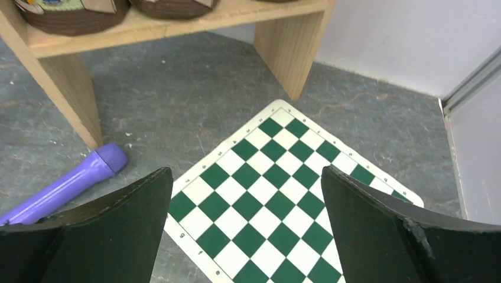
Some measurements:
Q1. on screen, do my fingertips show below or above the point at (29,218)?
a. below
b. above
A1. b

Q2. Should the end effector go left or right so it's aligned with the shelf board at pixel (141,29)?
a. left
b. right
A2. a

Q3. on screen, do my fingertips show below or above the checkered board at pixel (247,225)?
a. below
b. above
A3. b

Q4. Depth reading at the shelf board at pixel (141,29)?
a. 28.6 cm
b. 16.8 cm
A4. a

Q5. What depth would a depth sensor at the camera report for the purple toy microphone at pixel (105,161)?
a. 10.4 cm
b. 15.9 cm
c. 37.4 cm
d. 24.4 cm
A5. c

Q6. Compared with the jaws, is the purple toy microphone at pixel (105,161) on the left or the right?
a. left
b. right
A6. a

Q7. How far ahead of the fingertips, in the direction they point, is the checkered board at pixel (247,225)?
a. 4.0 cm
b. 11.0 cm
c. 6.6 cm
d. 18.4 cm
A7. c

